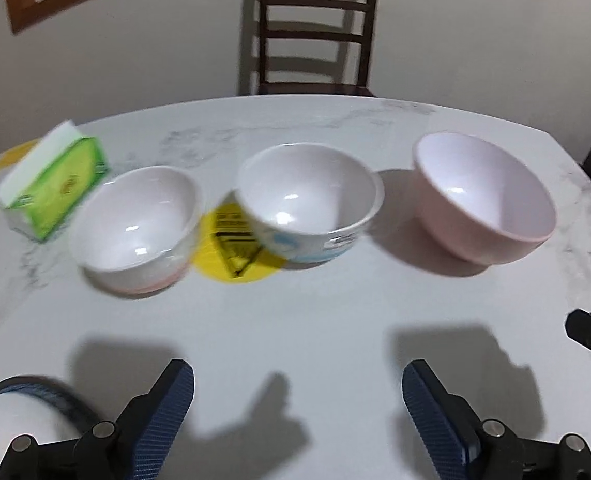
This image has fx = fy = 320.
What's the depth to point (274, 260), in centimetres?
27.6 centimetres
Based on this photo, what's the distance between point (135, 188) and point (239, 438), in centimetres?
22.8 centimetres
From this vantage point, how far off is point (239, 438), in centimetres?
17.8 centimetres
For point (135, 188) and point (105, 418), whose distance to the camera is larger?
Point (135, 188)
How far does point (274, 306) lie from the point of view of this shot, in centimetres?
24.7 centimetres
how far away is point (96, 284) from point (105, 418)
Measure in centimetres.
12.6 centimetres
